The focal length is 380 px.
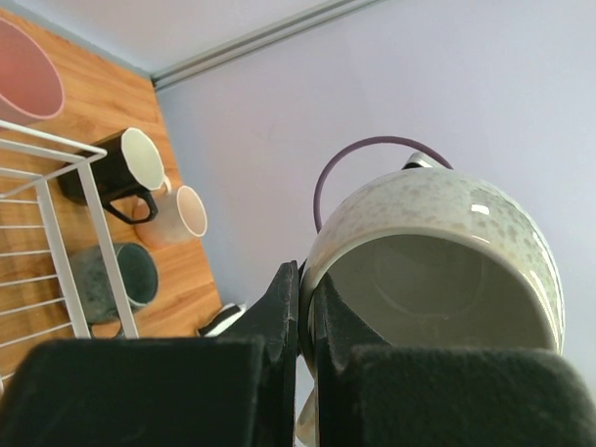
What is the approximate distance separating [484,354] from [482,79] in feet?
2.78

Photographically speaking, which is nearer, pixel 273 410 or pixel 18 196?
pixel 273 410

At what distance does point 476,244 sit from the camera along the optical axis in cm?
10.3

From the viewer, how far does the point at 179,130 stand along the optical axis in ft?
2.92

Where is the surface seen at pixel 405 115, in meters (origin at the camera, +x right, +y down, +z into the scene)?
(0.222, -0.222, 0.783)

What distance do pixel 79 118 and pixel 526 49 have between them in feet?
2.63

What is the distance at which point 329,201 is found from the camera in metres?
0.83

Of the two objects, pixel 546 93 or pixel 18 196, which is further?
pixel 546 93

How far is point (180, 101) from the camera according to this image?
88.3 cm

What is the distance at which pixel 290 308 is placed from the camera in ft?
0.33

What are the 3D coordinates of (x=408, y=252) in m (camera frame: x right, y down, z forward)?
(0.047, 0.012, 0.160)

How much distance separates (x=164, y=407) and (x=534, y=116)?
0.87 meters

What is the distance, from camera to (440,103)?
76.6 centimetres

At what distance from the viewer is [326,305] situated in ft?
0.34

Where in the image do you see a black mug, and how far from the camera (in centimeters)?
(122, 168), 46.5 centimeters

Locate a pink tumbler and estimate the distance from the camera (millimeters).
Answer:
[20, 75], 364 millimeters

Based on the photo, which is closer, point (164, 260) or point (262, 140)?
point (164, 260)

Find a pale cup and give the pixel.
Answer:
(181, 215)

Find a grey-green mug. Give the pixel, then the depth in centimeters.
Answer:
(138,270), 47.7 centimeters

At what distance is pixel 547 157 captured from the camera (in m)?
0.73
